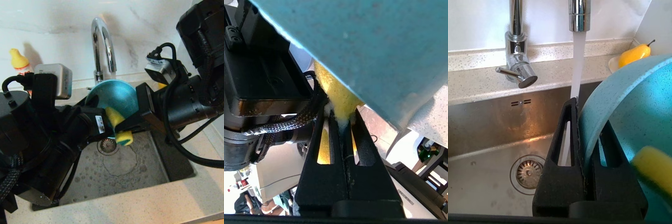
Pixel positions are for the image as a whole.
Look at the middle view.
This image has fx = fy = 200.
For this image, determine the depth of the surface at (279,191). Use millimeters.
1567mm
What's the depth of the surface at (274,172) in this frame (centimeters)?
162.5cm
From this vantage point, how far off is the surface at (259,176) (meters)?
1.539m
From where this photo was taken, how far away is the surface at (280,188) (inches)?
62.1in
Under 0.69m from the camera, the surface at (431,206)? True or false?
true
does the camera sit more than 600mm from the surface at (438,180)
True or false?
true
